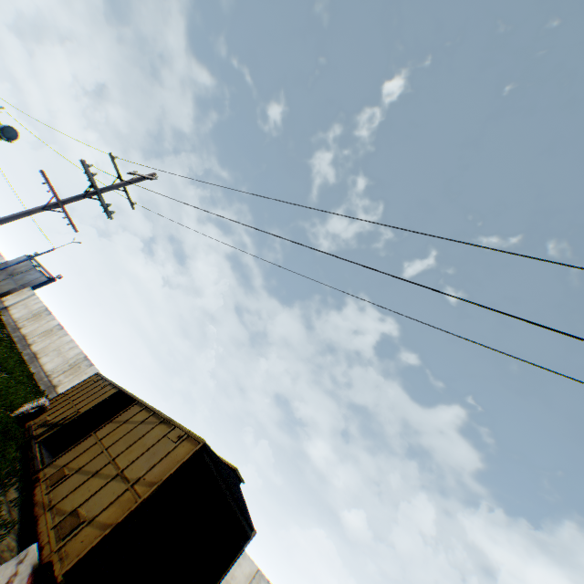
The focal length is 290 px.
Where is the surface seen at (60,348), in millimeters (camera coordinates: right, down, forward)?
(-20708, 5024, 26141)

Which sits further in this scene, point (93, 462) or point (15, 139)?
point (15, 139)

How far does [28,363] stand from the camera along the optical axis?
2491 cm

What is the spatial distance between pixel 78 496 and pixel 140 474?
177 centimetres

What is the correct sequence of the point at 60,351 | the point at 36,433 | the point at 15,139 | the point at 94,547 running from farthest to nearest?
the point at 60,351, the point at 15,139, the point at 36,433, the point at 94,547

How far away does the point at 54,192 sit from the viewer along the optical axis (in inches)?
416

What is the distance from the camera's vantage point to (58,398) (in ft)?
49.0

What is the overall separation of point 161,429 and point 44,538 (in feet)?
9.92

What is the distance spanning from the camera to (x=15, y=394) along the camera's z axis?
1480cm

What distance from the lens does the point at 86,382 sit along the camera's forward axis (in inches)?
616

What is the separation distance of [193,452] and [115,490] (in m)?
1.98

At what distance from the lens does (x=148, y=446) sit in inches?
312

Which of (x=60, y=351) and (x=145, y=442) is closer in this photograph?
(x=145, y=442)

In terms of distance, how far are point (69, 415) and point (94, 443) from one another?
4279 mm

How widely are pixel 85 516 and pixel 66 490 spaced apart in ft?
5.69

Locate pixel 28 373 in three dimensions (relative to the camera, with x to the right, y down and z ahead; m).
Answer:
(-19.61, 6.08, 21.75)

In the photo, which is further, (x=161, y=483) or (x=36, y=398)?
(x=36, y=398)

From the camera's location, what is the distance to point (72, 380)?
23.1 meters

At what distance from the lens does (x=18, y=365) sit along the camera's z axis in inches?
811

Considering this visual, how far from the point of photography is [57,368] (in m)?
24.3

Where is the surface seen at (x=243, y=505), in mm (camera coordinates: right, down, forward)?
(-1329, 5825, 7949)

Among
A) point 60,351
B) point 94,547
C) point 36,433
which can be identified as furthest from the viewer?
point 60,351

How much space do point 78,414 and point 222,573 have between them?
858cm
